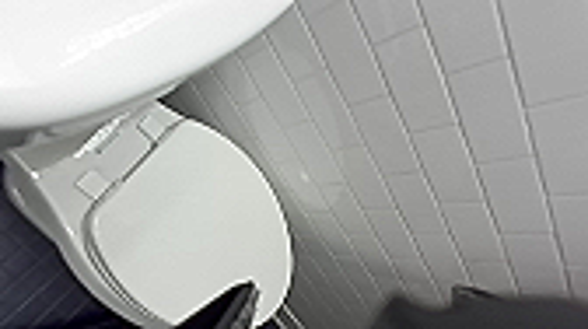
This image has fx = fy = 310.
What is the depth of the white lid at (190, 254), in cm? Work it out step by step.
Real span ≈ 33.0 cm
Opposite edges: (143, 302), (264, 181)
Span in the image = √((264 - 143)² + (302 - 181)²) = 171 px
Distance = focal length · real span / span in the image = 310 · 33.0 / 171 = 59.8 cm
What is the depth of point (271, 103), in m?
0.600
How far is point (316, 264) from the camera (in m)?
0.905
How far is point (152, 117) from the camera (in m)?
0.574
